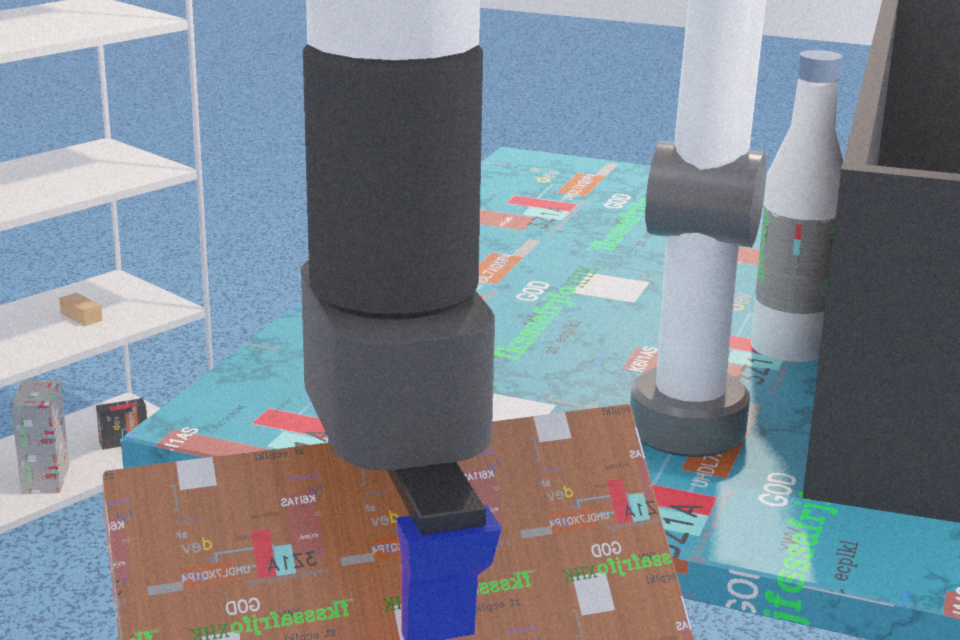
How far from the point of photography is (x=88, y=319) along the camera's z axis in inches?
95.10

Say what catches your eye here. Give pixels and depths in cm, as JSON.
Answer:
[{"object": "bottle", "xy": [800, 219], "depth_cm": 110.6}]

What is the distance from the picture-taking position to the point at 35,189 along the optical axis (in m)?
2.29

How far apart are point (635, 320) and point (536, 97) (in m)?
3.59

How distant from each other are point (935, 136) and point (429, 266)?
1.12 metres

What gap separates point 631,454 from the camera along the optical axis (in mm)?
498

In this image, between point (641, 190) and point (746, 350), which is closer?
point (746, 350)

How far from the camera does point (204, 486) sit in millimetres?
462

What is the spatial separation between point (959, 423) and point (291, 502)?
0.57 metres

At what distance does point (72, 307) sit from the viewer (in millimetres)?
2427

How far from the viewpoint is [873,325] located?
90.2cm

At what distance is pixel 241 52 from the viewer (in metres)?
5.22

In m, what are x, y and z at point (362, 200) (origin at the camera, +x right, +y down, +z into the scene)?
(-0.032, -0.032, 0.406)

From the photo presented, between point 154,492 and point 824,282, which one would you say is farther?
point 824,282

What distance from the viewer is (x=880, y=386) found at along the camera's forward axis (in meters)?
0.92

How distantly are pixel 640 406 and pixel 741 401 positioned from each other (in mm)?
68

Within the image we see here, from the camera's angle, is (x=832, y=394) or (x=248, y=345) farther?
(x=248, y=345)

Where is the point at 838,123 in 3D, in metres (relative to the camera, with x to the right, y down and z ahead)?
(1.081, -0.592, 4.523)
